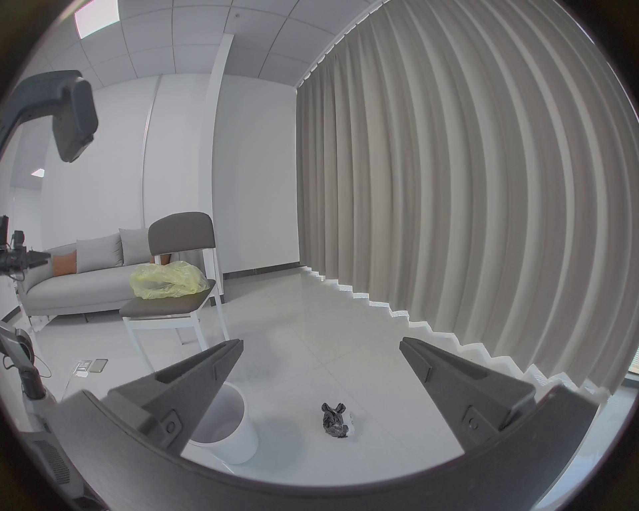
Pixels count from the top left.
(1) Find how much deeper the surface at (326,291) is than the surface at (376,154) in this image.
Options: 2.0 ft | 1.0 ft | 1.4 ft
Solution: 2.0 ft
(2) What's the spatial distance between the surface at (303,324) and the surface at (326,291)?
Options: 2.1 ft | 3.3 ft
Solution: 2.1 ft
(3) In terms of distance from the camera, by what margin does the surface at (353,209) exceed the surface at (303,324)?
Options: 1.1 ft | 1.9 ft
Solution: 1.1 ft
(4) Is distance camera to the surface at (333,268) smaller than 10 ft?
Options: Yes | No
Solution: Yes
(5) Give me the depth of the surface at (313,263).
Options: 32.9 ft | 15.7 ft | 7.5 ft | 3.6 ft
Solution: 7.5 ft
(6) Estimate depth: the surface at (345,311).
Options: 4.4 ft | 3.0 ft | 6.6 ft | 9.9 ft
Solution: 4.4 ft
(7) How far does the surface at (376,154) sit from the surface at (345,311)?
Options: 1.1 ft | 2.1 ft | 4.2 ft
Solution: 4.2 ft
